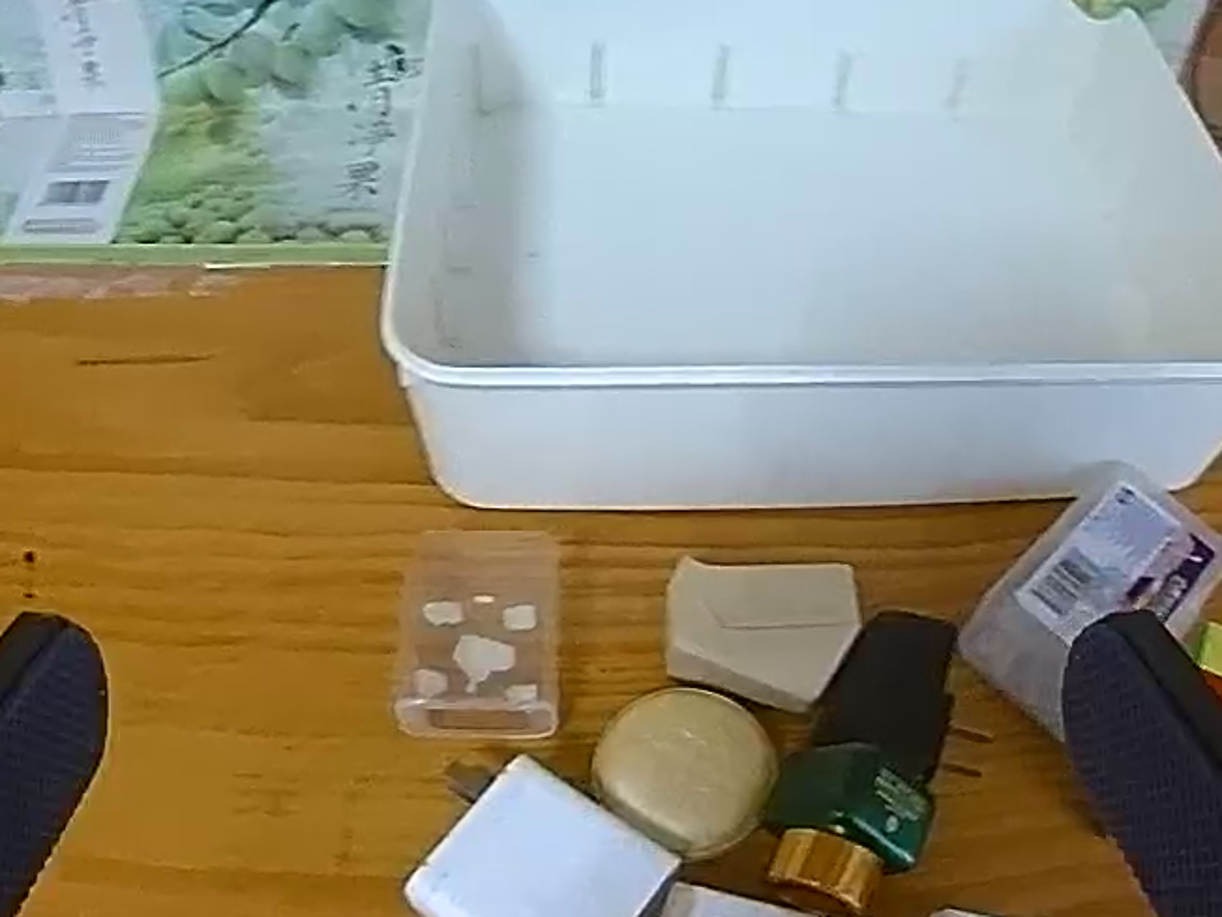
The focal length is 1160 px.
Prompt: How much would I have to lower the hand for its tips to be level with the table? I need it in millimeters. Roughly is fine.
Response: Around 212 mm

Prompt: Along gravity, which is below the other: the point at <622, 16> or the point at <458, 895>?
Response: The point at <458, 895>

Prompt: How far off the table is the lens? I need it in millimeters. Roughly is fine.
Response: Around 331 mm

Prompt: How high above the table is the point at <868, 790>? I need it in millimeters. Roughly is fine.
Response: Around 44 mm

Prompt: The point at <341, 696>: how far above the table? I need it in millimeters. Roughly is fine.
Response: Around 0 mm

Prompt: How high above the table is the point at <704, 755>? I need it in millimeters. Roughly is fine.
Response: Around 16 mm

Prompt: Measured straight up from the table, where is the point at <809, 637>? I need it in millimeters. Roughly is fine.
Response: Around 21 mm

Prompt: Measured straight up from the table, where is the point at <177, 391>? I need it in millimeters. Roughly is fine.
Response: Around 0 mm

